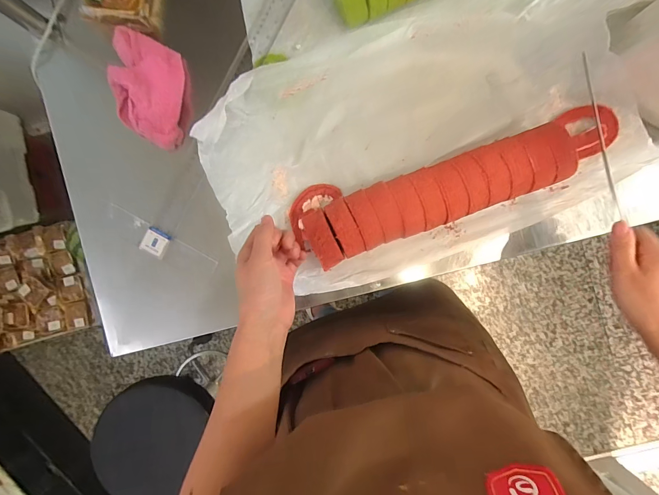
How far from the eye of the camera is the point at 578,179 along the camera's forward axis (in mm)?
494

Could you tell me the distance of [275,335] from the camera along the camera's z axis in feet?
1.133

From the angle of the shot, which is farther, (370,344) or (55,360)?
(55,360)

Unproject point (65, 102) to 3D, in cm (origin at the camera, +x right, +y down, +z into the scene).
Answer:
(-41.4, -22.7, 53.7)

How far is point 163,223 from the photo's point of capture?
527 millimetres

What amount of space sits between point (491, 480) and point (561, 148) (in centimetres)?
39.0

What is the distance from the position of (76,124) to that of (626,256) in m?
0.767

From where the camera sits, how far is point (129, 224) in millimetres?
524

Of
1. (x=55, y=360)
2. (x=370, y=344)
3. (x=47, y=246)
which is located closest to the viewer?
(x=370, y=344)

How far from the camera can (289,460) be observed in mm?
248

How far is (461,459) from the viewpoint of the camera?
233 mm

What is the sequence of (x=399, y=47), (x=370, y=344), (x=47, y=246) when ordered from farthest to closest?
(x=47, y=246)
(x=399, y=47)
(x=370, y=344)

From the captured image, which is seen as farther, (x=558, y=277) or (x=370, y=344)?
(x=558, y=277)

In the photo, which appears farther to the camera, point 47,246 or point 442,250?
point 47,246

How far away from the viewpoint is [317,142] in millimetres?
506

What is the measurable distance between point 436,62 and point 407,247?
26.0cm

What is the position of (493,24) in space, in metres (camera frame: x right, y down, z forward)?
(0.216, -0.295, 0.452)

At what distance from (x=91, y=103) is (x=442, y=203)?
572 mm

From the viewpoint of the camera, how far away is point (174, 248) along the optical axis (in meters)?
0.525

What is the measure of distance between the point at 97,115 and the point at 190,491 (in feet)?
1.821

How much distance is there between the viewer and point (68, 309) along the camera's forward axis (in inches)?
50.83

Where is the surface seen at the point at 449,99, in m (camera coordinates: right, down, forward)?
(0.173, -0.213, 0.492)

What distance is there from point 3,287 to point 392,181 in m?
1.597
